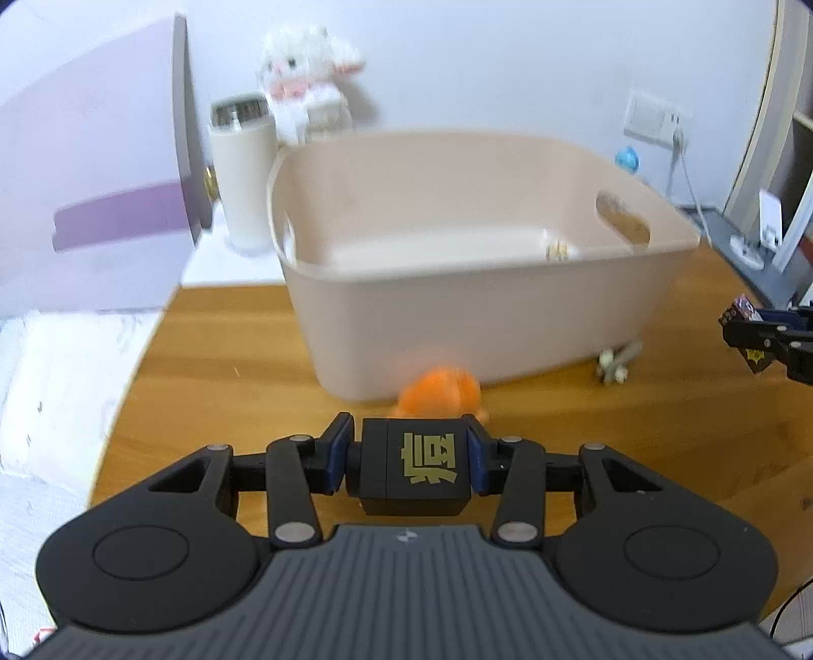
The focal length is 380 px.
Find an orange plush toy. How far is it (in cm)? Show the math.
Pixel: (439, 393)
Opposite edges: (402, 390), (481, 396)
Size in pixels = √((481 - 402)² + (396 - 390)²) = 79 px
Real size ≈ 4.6 cm
Distance = focal length × real size / size in pixels = 380 × 4.6 / 79 = 22.1 cm
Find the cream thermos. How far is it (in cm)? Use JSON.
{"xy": [242, 172], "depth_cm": 30.0}
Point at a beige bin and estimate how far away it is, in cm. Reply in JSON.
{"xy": [457, 325], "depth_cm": 18.9}
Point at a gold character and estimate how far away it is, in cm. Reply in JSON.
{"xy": [414, 466], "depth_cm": 11.6}
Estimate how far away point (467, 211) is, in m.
0.37
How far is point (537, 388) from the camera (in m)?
0.26
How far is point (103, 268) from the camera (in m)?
0.57
